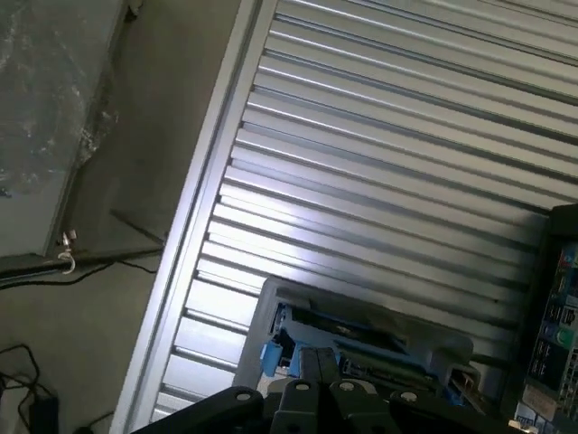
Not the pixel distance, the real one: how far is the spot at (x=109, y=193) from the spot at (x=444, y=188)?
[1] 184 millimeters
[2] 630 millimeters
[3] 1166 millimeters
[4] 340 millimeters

[3]

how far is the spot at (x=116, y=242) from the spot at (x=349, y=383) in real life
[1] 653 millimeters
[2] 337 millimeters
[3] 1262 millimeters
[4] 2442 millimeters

[3]

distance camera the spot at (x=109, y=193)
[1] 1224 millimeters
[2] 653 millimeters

[1]

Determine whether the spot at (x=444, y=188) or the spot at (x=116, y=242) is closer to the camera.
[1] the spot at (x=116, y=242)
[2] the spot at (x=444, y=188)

[2]

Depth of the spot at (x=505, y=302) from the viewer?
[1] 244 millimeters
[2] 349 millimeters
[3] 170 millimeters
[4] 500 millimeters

[2]

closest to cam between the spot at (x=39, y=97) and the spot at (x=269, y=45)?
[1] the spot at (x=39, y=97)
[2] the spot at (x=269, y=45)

[2]

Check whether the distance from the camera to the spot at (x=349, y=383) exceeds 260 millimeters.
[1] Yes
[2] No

[2]

